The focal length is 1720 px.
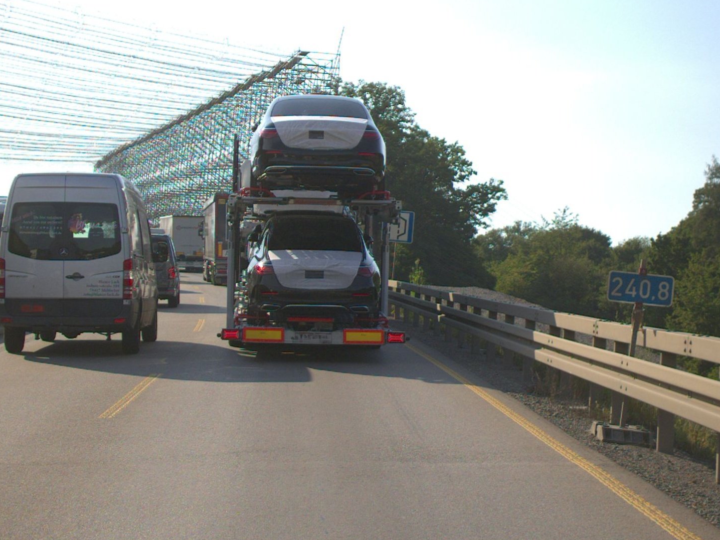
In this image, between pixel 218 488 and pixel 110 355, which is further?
pixel 110 355

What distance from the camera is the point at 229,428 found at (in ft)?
48.6

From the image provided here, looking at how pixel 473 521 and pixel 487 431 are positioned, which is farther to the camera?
pixel 487 431

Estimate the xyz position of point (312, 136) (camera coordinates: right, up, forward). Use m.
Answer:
(-0.63, 1.78, 23.03)

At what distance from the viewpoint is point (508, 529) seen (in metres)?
9.37

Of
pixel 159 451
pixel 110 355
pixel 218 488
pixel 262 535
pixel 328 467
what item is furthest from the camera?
pixel 110 355

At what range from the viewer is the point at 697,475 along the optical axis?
12348 mm

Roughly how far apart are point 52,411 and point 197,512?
20.6 feet

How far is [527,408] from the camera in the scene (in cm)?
1717

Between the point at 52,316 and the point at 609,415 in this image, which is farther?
the point at 52,316

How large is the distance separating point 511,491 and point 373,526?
1.71 metres

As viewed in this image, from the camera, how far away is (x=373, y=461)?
12.5 meters

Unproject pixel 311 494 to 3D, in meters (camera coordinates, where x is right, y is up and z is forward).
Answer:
(-0.31, -1.40, 10.78)

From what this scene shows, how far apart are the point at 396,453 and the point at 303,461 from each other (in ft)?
3.00

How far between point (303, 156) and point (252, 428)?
347 inches

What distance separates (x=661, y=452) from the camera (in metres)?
13.8

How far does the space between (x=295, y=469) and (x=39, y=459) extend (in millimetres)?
1887

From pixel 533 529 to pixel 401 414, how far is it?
6874mm

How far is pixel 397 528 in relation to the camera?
369 inches

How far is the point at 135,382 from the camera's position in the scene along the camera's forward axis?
777 inches

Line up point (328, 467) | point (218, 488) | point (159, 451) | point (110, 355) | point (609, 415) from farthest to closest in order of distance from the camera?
point (110, 355) > point (609, 415) > point (159, 451) > point (328, 467) > point (218, 488)

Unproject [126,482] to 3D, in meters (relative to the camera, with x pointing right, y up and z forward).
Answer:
(-1.52, -1.37, 11.15)

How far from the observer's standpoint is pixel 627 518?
9.76 metres
